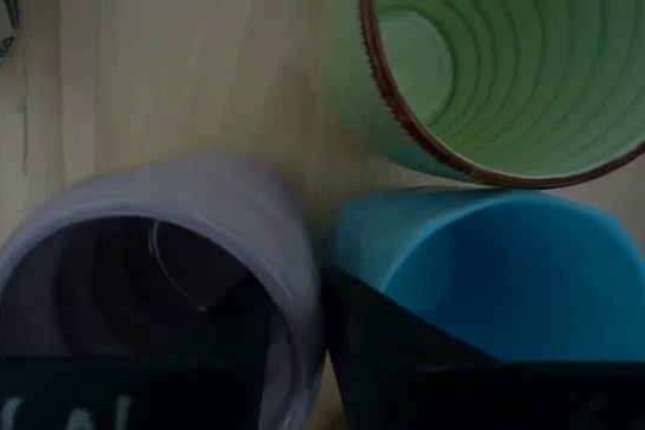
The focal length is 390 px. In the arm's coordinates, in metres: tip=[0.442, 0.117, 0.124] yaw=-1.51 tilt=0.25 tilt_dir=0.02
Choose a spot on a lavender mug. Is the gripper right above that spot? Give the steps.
Lavender mug: at (151, 293)
Spot straight below the gripper: (302, 286)
Error right in the image: about -0.057 m
Error up in the image: about -0.016 m
Image right, in the arm's axes = (cos(yaw), sin(yaw)) = (cos(-1.51), sin(-1.51)) = (0.061, -0.998)
Image up, in the arm's axes = (-sin(yaw), cos(yaw)) = (0.998, 0.061)
Move = error right * image right + error up * image up = -0.057 * (0.061, -0.998) + (-0.016) * (0.998, 0.061) = (-0.019, 0.056) m
Target = tip + move = (0.442, 0.117) + (-0.019, 0.056) = (0.423, 0.173) m
Length of the move = sqrt((-0.019)^2 + 0.056^2) = 0.059 m
Lined up (within 0.02 m)? 0.059 >= 0.02, so no
